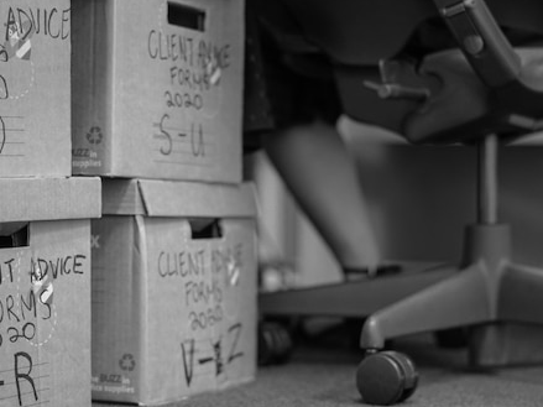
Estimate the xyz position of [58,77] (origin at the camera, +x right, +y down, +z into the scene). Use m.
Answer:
(-0.25, -0.15, 1.30)

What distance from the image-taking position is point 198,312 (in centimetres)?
146

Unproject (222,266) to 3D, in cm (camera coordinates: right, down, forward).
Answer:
(-7, 9, 151)

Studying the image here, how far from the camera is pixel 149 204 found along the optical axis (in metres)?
1.38

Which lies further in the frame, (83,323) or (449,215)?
(449,215)

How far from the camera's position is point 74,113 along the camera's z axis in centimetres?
137

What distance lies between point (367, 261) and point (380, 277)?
27 centimetres

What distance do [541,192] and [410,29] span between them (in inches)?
41.4

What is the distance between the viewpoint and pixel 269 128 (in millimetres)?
1643

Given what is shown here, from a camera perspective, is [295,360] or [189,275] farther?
[295,360]

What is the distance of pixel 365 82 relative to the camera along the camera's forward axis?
154 centimetres

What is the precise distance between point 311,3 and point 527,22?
0.98 feet

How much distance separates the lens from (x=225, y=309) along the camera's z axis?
1511 millimetres

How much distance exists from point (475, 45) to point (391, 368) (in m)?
0.41

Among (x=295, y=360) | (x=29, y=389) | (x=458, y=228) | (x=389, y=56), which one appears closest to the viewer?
(x=29, y=389)

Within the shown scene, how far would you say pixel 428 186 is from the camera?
253 cm

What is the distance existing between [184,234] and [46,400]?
29cm

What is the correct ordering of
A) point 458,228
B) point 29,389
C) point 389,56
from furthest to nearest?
point 458,228 → point 389,56 → point 29,389

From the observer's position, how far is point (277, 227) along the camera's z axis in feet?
8.96

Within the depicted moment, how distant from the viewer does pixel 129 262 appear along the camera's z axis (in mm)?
1381

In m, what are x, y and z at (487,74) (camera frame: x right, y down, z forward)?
(0.27, -0.16, 1.38)

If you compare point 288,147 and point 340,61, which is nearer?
point 340,61

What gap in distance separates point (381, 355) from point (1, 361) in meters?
0.46
